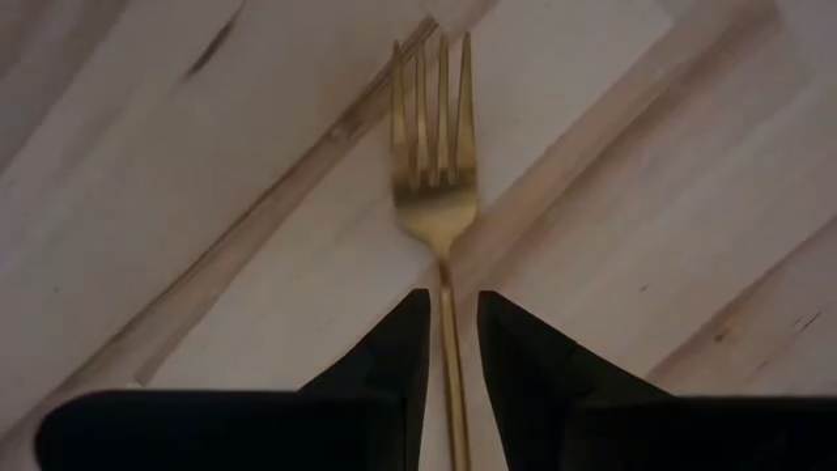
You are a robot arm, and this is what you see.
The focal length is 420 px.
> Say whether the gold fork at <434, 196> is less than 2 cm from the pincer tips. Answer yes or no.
no
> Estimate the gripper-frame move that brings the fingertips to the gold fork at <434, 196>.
left: 0.6 cm, up: 2.3 cm, forward: 3.1 cm
